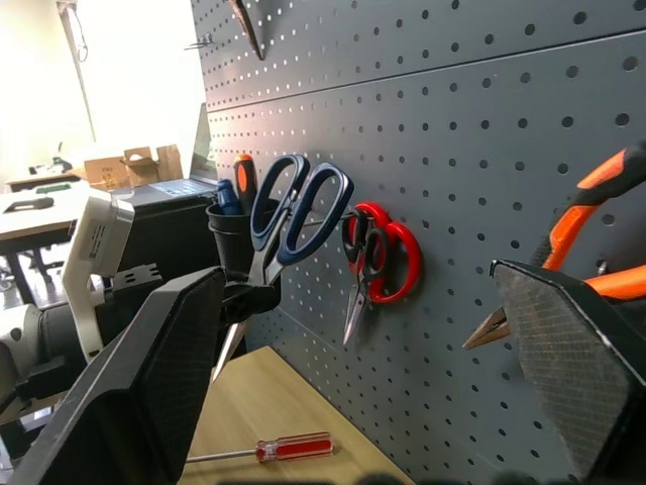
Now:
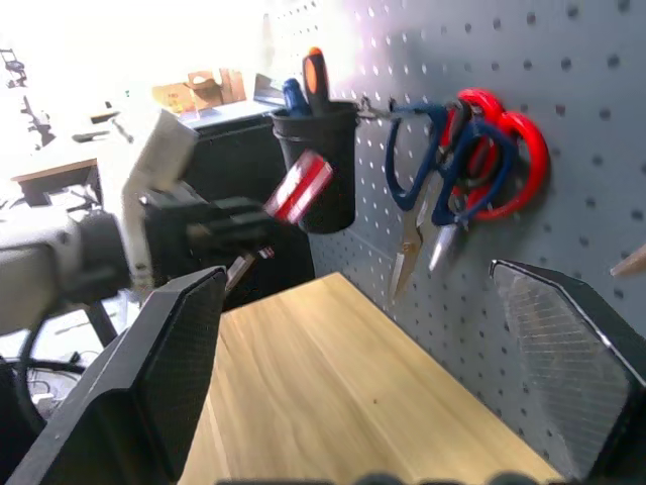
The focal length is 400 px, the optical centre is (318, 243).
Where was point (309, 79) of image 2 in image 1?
[241, 181]
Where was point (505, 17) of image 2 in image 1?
[386, 155]
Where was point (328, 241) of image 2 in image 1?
[259, 317]
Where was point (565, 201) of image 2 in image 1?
[436, 290]
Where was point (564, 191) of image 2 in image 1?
[434, 283]
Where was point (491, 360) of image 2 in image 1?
[398, 422]
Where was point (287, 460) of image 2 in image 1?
out of view
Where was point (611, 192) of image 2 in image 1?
[462, 285]
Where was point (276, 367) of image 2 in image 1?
[205, 443]
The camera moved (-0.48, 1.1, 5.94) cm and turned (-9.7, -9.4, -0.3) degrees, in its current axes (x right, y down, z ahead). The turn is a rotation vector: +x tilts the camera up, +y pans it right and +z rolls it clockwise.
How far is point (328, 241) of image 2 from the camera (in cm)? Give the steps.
Same point in image 1: (259, 317)
Lens distortion: small
With the camera's turn undone = (259, 317) rotated by (9.7, 9.4, 0.3) degrees = (325, 248)
Disparity in y = 248 − 241 = 7 px, too small to triangulate
Estimated depth ≈ 65.0 cm
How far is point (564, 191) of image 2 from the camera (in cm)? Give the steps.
Same point in image 1: (434, 283)
Lens distortion: small
With the camera's turn undone = (434, 283) rotated by (9.7, 9.4, 0.3) degrees = (509, 216)
Disparity in x = 509 − 564 = -55 px
Pixels from centre = 509 − 318 = 191 px
Depth = (focal length × move right − pixels from centre × move ahead) ÷ disparity = (400 × (-0.48) − 191 × 5.94) ÷ (-55) = (-192 − 1134.54) ÷ (-55) = -1326.54 ÷ (-55) = 24.1 cm
